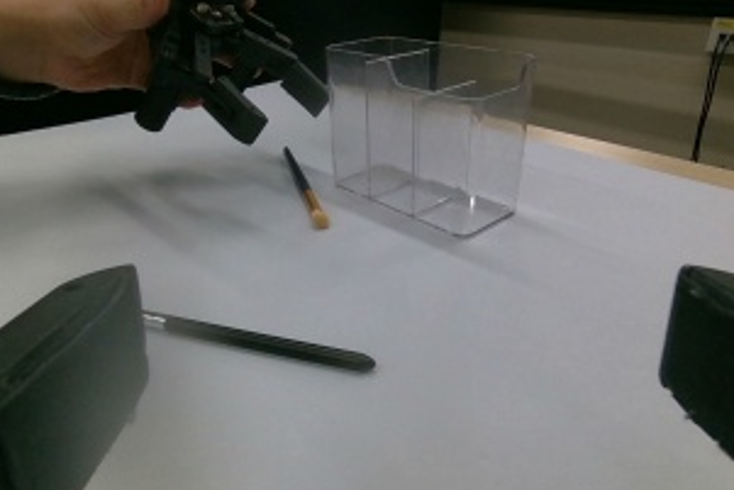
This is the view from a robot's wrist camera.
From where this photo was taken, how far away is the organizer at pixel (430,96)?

It's 30.0 cm away.

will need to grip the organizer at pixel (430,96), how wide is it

That'd be about 13.1 cm.

